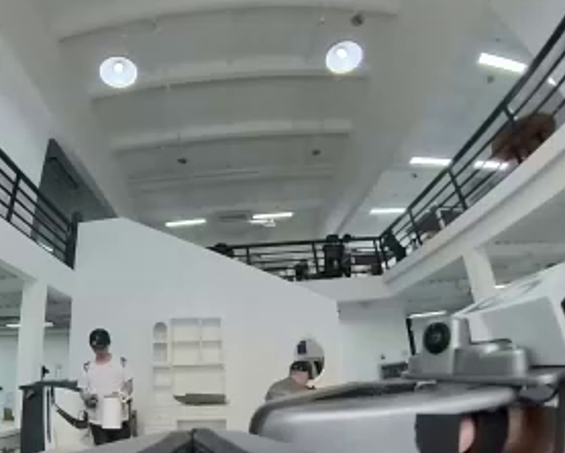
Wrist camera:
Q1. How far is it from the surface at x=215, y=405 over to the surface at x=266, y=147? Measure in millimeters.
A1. 5060 mm

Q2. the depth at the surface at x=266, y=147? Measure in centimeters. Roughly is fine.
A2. 652 cm

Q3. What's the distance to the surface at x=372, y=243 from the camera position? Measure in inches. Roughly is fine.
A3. 266 in

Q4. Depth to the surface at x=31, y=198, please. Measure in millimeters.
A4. 3191 mm

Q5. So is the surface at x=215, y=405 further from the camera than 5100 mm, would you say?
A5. no

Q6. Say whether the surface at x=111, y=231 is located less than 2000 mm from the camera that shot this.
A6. no

